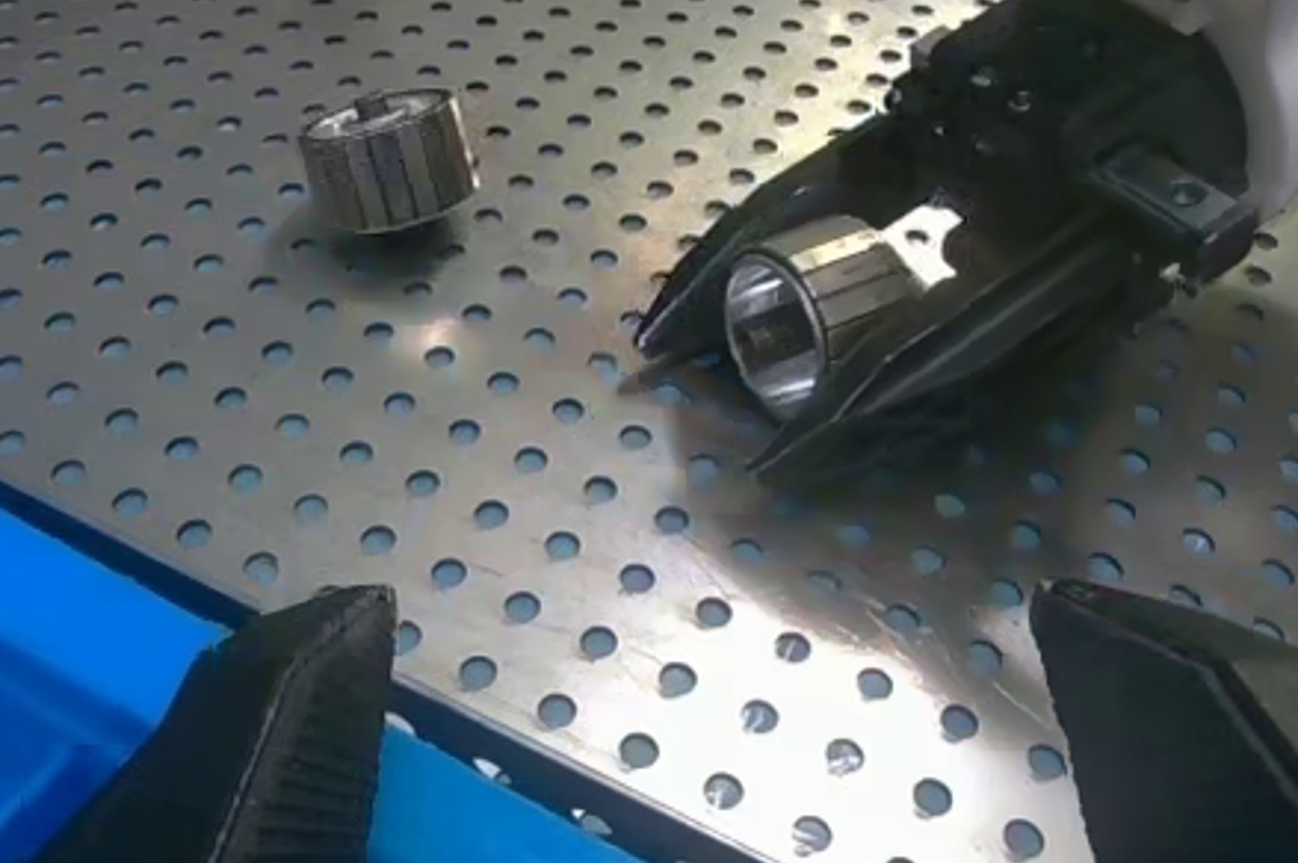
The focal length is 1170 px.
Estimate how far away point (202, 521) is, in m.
0.21
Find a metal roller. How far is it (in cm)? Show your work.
Position in the image: (391, 161)
Endpoints: (309, 183), (465, 138)
Apparent size = √((465 − 309)² + (183 − 138)²) = 162 px
True size ≈ 3.8 cm
Distance = focal length × true size ÷ apparent size = 1170 × 3.8 ÷ 162 = 27.4 cm
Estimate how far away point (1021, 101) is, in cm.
21.1
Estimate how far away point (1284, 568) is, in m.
0.22
